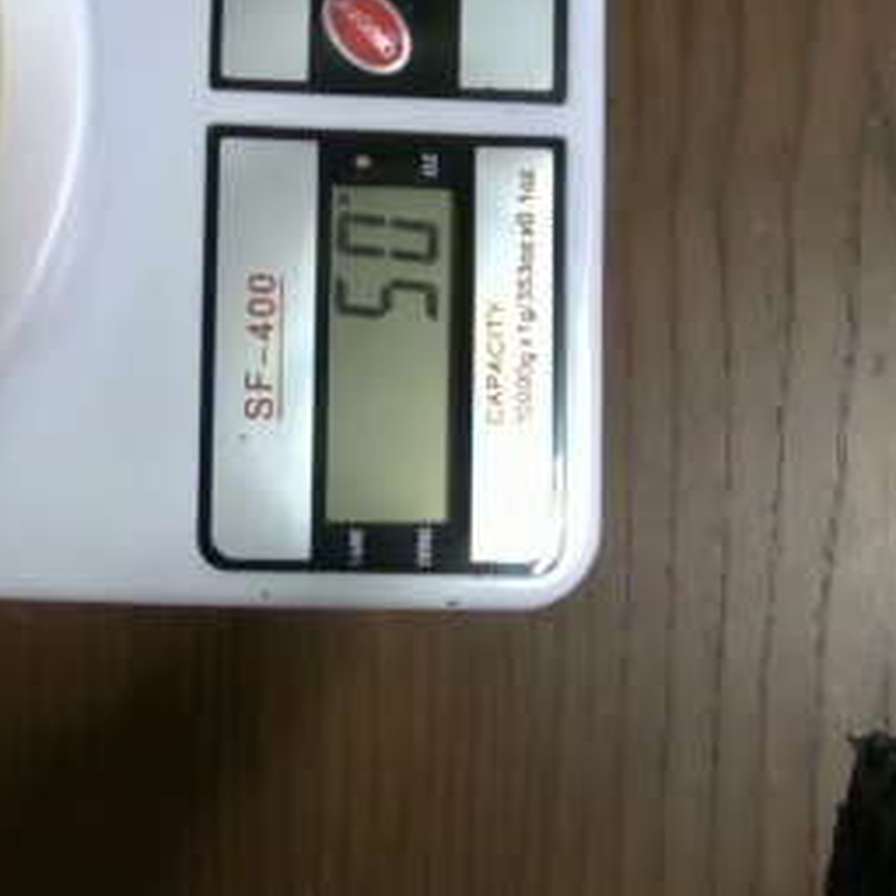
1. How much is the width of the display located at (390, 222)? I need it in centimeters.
1.8 cm
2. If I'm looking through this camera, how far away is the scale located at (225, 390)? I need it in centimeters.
17.4 cm, roughly.
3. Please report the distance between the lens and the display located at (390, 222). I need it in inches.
6.9 in from the camera.
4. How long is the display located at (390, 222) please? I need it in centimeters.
I'd guess 5.2 cm.
